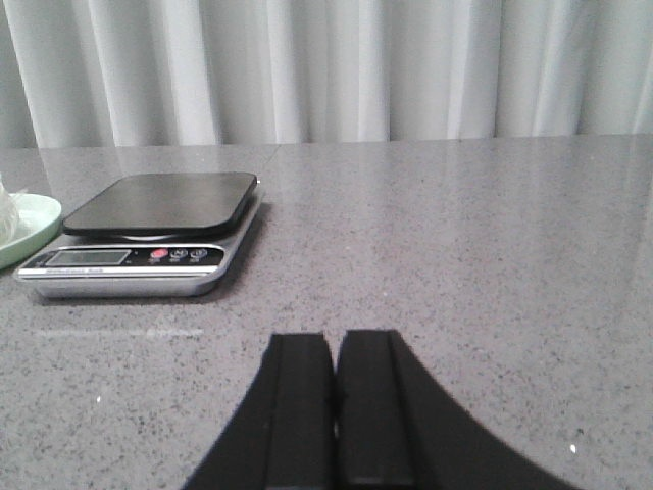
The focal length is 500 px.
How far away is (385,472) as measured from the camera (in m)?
0.071

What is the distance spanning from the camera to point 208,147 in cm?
78.4

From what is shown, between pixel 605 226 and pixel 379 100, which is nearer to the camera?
pixel 605 226

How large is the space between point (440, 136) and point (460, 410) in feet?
2.420

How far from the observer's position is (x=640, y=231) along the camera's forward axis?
1.384 ft

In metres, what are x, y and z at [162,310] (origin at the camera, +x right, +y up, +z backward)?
(-0.107, -0.052, -0.335)

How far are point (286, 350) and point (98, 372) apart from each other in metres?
0.220

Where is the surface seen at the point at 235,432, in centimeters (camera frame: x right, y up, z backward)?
(-1.3, -3.0, -7.6)

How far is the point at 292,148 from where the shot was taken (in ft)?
2.482

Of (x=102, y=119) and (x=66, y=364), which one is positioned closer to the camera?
(x=66, y=364)

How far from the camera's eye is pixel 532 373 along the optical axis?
10.34 inches

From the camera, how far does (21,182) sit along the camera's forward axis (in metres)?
0.643

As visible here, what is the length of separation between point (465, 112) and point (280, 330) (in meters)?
0.561

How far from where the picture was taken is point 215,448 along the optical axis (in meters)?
0.072

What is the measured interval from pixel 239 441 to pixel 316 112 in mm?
741

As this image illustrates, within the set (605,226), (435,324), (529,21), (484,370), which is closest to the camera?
(484,370)

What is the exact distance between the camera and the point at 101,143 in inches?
33.27

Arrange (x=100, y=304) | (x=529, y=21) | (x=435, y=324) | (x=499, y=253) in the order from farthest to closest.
1. (x=529, y=21)
2. (x=499, y=253)
3. (x=100, y=304)
4. (x=435, y=324)

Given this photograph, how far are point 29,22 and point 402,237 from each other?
67.7 cm

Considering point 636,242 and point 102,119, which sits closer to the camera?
point 636,242

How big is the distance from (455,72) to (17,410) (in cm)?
67.2

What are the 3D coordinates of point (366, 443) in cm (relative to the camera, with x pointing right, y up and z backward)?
(0.7, -3.2, -7.6)

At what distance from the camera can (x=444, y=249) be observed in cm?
40.4
